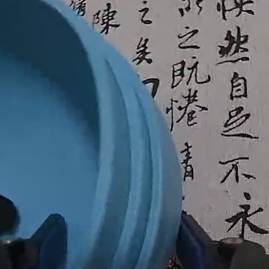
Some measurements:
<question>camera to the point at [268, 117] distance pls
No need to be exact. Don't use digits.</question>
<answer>eighteen centimetres</answer>
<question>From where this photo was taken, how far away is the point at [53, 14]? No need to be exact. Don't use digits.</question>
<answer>twelve centimetres</answer>
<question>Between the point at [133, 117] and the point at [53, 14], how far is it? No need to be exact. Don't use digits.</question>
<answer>five centimetres</answer>
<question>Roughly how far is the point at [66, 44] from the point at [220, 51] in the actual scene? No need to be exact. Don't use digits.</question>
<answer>ten centimetres</answer>
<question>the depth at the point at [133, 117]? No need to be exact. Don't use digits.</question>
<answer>eleven centimetres</answer>
